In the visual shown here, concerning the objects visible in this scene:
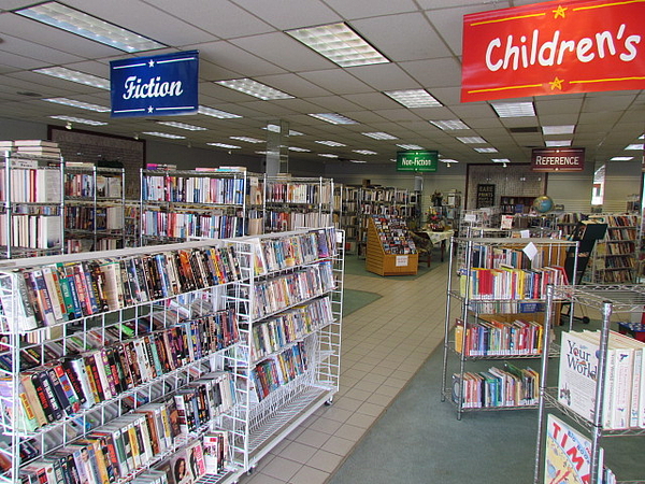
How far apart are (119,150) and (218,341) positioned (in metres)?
12.0

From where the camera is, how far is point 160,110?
4.52 metres

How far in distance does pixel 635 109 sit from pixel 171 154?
1235 centimetres

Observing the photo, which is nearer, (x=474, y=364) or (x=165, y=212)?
(x=474, y=364)

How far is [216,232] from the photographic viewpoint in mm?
6523

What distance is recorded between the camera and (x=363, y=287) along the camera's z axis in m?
9.59

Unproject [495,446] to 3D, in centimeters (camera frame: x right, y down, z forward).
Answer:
(135, 160, 359)

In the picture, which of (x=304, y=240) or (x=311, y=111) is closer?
(x=304, y=240)

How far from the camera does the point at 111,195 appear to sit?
7.77 meters

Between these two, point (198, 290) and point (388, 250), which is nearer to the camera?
point (198, 290)

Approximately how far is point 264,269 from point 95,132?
11.2 metres

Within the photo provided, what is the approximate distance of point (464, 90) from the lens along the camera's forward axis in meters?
3.05

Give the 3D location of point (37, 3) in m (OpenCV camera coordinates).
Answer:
(-2.32, -1.94, 3.74)

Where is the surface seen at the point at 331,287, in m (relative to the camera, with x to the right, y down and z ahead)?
(0.08, 0.42, 4.18)

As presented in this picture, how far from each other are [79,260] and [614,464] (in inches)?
151

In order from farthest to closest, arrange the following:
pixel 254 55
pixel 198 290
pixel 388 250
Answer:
pixel 388 250 > pixel 254 55 > pixel 198 290

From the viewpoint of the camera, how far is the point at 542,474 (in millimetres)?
2488

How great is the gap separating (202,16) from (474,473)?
162 inches

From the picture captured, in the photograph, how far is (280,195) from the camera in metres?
7.83

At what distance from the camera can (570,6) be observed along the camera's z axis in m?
2.66

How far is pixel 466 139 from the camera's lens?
1092cm

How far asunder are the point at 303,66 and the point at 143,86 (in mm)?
1753

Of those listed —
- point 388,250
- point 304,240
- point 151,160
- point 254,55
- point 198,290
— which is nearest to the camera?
point 198,290
